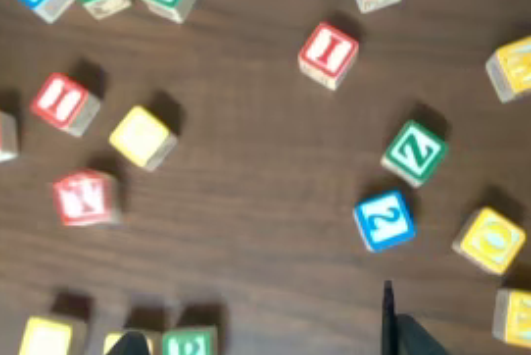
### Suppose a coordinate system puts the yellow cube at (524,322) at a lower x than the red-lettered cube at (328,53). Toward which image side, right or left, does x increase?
left

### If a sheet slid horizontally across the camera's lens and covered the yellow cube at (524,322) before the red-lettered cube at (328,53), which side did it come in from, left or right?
right

